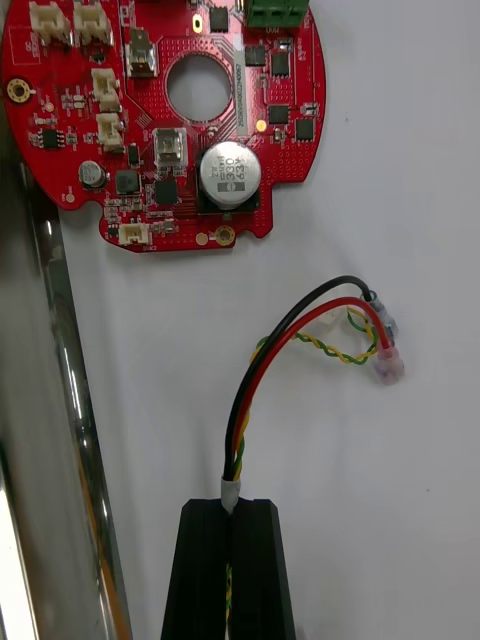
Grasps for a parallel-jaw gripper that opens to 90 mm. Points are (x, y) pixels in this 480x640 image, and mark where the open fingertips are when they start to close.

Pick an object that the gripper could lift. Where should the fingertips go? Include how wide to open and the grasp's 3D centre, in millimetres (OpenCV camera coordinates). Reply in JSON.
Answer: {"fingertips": [[32, 124], [186, 119]], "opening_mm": 42, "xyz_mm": [-34, -55, 109]}

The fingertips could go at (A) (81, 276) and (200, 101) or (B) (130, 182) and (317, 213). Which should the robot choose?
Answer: B

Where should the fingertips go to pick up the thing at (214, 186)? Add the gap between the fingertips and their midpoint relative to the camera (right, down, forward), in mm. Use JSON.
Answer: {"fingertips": [[166, 147], [283, 213]], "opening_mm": 38, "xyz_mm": [-1, -40, 113]}

